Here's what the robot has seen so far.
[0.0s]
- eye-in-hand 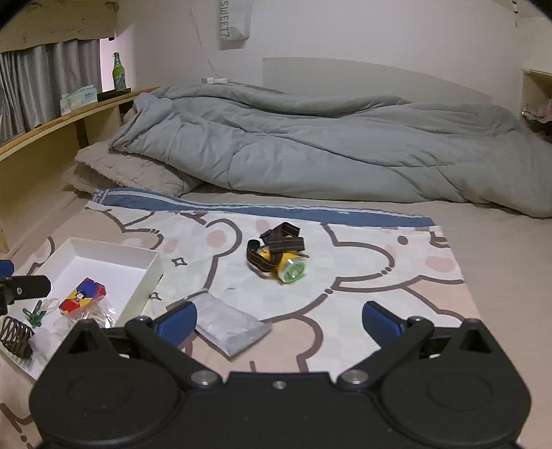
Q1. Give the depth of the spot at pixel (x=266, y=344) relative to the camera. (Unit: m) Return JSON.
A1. {"value_m": 0.336}

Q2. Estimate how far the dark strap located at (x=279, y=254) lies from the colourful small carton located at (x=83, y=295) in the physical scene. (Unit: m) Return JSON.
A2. {"value_m": 0.374}

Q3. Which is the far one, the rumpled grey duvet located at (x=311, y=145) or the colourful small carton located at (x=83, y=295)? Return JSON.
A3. {"value": "rumpled grey duvet"}

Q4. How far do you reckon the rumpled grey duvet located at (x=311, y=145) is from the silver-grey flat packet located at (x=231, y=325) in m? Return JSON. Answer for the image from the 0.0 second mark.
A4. {"value_m": 0.550}

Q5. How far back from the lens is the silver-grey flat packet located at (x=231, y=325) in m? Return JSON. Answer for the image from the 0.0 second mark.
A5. {"value_m": 0.341}

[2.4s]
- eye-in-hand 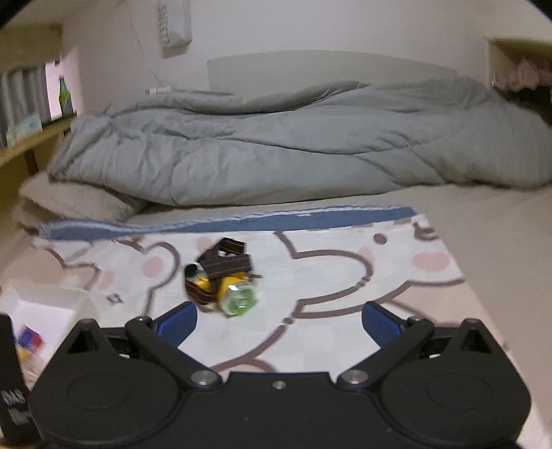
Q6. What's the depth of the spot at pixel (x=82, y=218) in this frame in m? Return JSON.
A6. {"value_m": 0.506}

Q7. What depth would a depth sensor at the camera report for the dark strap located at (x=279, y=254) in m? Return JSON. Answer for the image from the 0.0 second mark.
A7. {"value_m": 0.437}

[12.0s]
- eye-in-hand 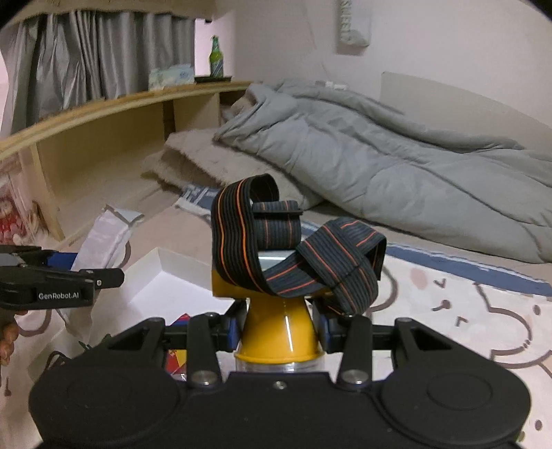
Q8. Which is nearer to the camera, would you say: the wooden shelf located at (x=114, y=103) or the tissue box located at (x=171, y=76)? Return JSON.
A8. {"value": "wooden shelf"}

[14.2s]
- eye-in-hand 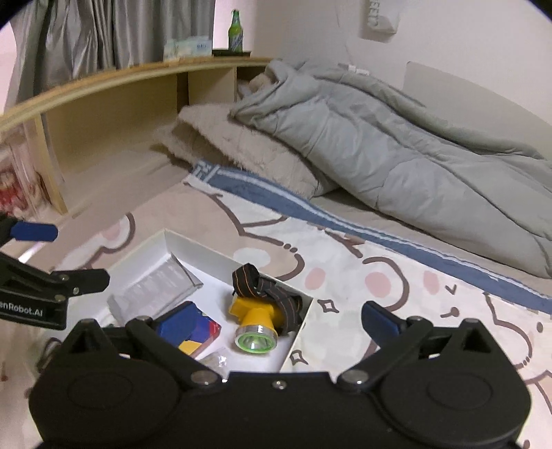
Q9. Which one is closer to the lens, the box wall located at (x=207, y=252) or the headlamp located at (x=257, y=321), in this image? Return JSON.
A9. {"value": "headlamp"}

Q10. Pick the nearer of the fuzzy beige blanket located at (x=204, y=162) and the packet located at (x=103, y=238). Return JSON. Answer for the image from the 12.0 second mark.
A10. {"value": "packet"}

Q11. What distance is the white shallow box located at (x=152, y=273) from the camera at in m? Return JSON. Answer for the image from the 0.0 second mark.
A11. {"value_m": 0.414}

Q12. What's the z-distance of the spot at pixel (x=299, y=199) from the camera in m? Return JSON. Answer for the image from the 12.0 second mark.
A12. {"value_m": 0.646}

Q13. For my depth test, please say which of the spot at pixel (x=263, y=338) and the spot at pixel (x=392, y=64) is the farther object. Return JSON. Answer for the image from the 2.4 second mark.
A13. {"value": "spot at pixel (x=392, y=64)"}

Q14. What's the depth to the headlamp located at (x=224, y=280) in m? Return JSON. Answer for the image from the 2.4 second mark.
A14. {"value_m": 0.327}

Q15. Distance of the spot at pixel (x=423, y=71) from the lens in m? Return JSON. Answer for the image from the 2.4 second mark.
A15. {"value_m": 0.819}

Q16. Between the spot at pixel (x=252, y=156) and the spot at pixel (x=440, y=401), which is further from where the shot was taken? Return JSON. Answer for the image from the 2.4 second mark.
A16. {"value": "spot at pixel (x=252, y=156)"}

